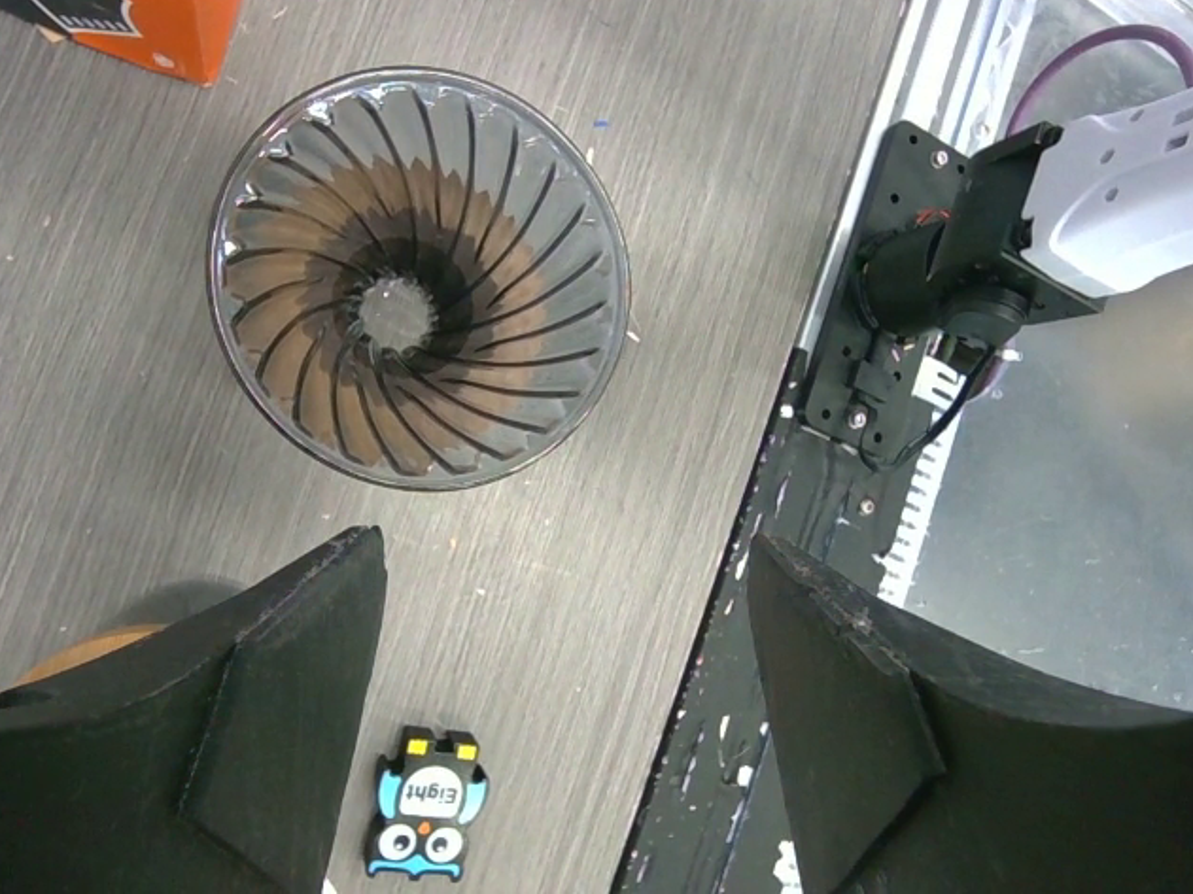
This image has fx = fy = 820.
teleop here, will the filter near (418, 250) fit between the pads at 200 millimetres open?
Yes
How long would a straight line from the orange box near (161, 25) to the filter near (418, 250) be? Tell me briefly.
Looks like 164 millimetres.
